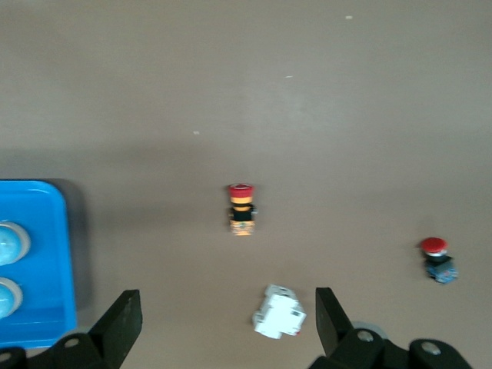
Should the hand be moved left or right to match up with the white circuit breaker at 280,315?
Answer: right
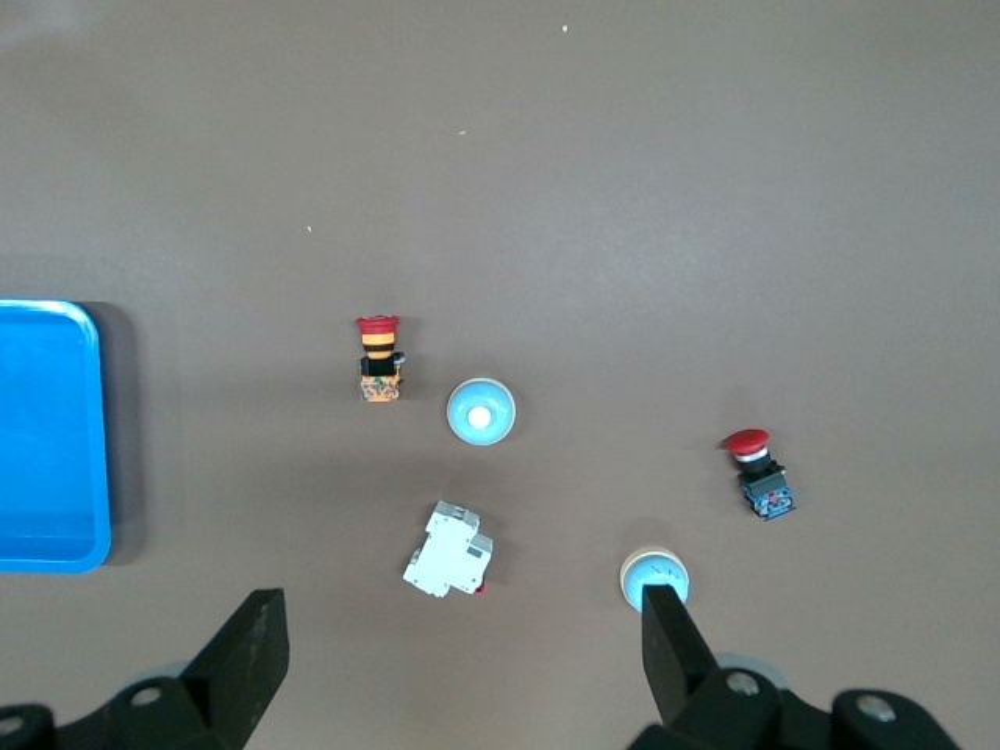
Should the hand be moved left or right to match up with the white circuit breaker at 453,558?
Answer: left
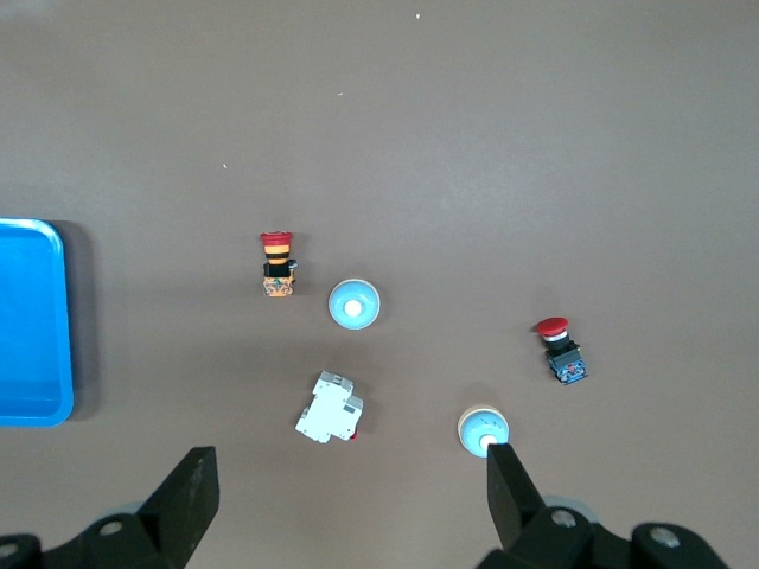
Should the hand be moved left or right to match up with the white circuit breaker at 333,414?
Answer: left
